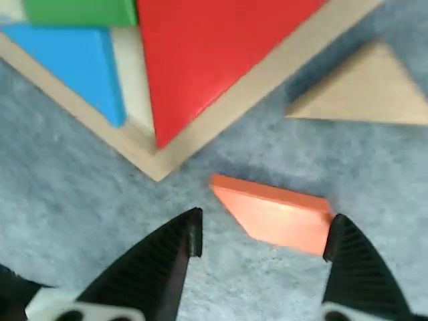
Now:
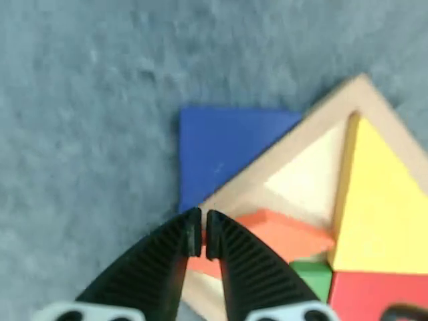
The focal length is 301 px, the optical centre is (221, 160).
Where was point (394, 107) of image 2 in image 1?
out of view
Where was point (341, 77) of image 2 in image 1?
out of view
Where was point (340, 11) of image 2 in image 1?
out of view
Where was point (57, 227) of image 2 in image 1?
out of view
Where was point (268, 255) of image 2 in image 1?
on the gripper
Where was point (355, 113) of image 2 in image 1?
out of view
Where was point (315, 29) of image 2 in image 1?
out of view
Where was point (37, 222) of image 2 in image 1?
out of view
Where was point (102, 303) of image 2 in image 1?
on the gripper
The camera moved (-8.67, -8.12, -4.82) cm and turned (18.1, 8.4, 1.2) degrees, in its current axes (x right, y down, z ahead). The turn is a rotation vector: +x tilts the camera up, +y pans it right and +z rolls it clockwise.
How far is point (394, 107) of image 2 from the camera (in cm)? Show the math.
Match in image 1: out of view, so can't triangulate
Estimated depth ~ 11.9 cm
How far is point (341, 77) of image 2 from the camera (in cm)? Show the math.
Match in image 1: out of view, so can't triangulate
Estimated depth ~ 11.6 cm
